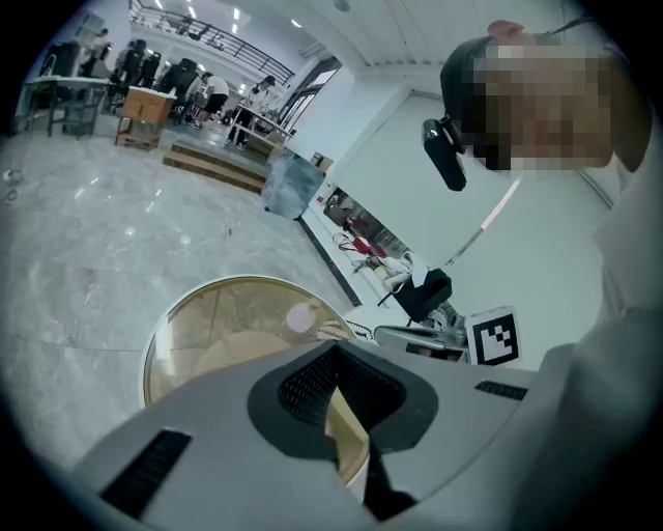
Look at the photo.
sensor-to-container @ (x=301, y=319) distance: 41 cm.
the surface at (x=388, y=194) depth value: 159 cm.
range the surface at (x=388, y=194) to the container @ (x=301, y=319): 165 cm.
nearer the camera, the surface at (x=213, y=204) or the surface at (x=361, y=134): The surface at (x=213, y=204).
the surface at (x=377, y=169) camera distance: 167 cm.
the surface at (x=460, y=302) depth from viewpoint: 113 cm.
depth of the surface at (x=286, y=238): 168 cm.
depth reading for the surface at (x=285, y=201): 189 cm.
